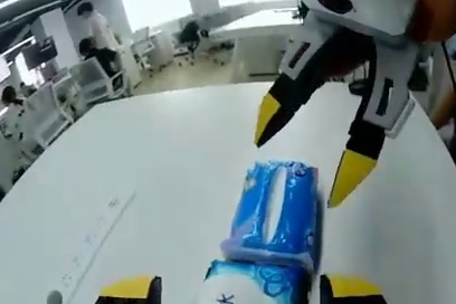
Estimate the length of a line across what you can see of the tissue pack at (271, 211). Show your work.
True size ≈ 8.5 cm
Edges: (238, 207), (315, 218)
Apparent size = √((315 − 238)² + (218 − 207)²) = 78 px
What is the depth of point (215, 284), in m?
0.183
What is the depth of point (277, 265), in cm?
20.4
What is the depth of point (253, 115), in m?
0.508
